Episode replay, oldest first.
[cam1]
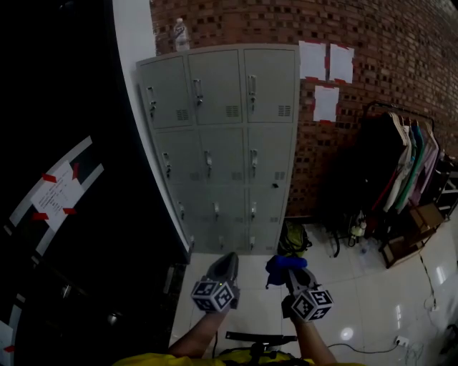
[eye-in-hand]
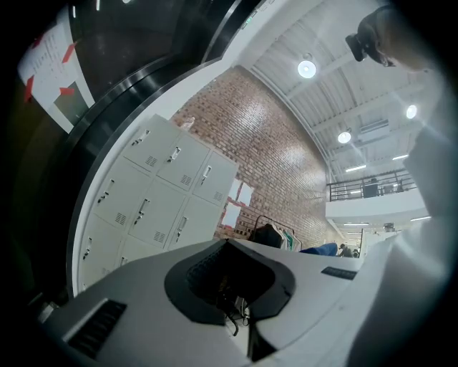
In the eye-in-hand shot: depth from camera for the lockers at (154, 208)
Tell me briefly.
63.1 cm, roughly.
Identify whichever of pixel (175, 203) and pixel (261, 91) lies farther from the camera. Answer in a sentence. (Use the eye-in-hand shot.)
That would be pixel (261, 91).
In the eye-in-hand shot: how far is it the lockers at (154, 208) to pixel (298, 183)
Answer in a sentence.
I'd say 280.5 cm.
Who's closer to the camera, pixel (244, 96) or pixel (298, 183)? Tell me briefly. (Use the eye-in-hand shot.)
Pixel (244, 96), by the look of it.
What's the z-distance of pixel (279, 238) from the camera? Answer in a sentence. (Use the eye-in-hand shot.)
It's about 116.0 cm away.
